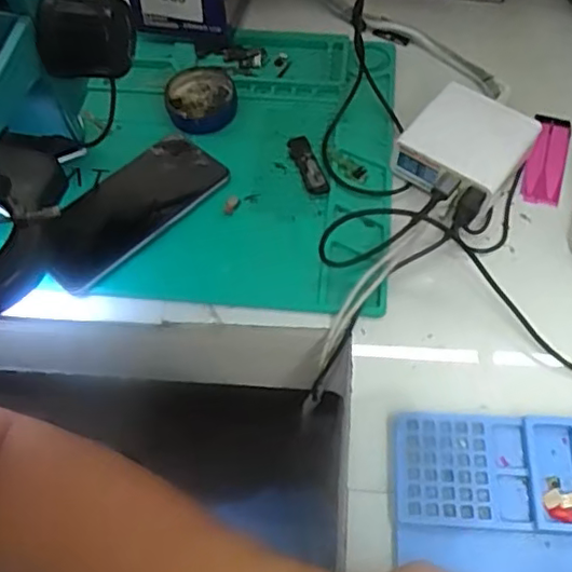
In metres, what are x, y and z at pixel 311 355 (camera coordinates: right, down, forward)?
(0.020, 0.054, 0.506)

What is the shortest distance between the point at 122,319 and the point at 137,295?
0.022 meters

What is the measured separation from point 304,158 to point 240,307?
15.4 cm

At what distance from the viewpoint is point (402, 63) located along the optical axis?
60.5 cm

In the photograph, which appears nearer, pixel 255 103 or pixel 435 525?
pixel 435 525

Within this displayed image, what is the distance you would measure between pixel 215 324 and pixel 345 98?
24.1 cm

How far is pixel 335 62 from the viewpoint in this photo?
0.610 metres

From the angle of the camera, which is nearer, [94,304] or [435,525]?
[435,525]

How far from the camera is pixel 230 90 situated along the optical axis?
58.4 centimetres

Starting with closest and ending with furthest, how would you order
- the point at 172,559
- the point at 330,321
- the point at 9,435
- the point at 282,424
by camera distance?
1. the point at 172,559
2. the point at 9,435
3. the point at 330,321
4. the point at 282,424

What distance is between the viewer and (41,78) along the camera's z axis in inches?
16.06

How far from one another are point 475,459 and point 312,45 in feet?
1.348

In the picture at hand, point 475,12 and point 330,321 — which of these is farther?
point 475,12

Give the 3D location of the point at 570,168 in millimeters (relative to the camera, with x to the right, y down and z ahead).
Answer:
(235, -97, 530)

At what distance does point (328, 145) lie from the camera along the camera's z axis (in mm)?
551

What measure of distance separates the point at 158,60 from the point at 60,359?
30.0cm

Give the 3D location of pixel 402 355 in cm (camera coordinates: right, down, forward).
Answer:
(16.9, 10.1, 93.9)

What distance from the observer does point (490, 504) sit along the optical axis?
1.283ft

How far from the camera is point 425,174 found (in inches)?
20.53

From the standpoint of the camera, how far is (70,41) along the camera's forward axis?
0.389m

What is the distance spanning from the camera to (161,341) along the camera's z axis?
20.08 inches

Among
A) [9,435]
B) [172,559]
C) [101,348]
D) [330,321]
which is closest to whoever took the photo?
[172,559]
